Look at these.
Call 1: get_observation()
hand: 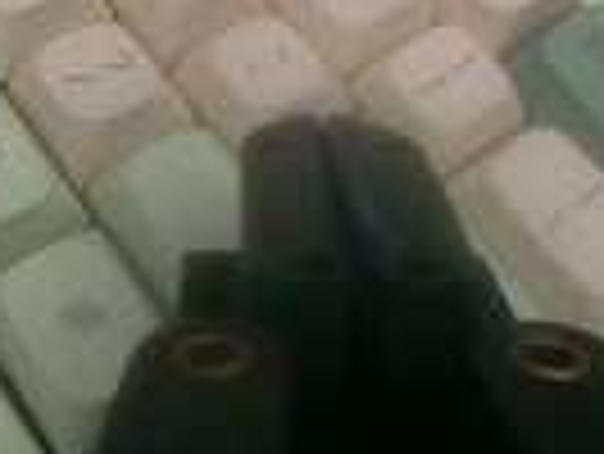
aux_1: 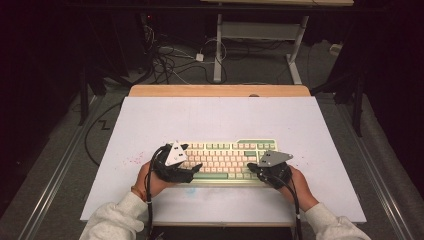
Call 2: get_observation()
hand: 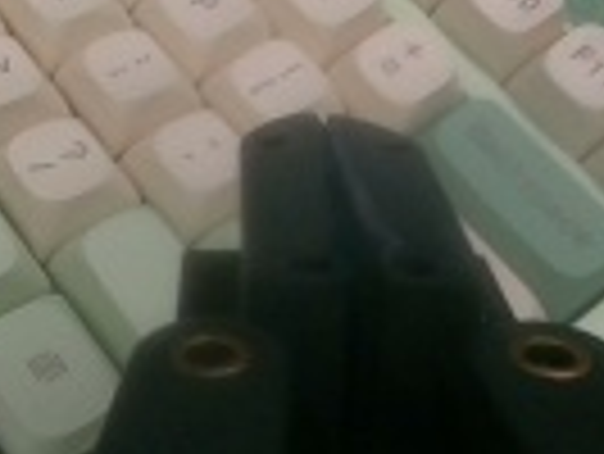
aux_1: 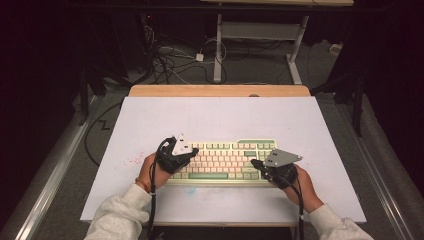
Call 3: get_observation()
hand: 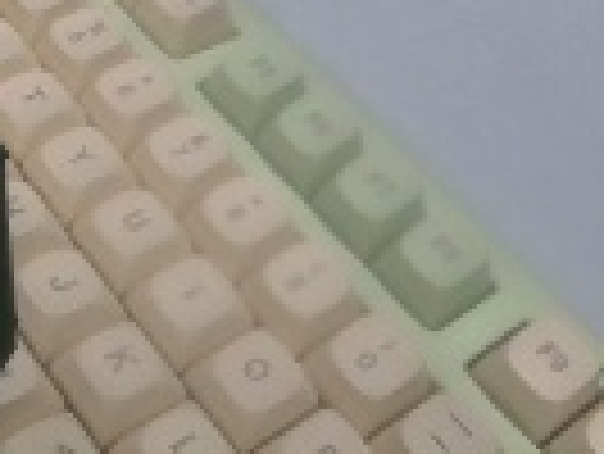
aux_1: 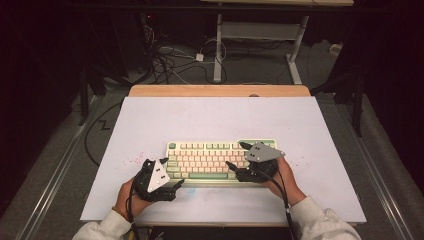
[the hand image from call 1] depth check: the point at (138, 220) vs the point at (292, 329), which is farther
Comparing the point at (138, 220) with the point at (292, 329), the object at greater depth is the point at (138, 220).
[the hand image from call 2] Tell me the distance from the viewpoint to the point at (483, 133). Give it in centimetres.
The camera sees the point at (483, 133) at a depth of 16 cm.
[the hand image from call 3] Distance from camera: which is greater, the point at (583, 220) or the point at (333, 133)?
Between the point at (333, 133) and the point at (583, 220), the one that lies farther from the camera is the point at (583, 220).
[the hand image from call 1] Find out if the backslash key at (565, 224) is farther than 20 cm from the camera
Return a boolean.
false
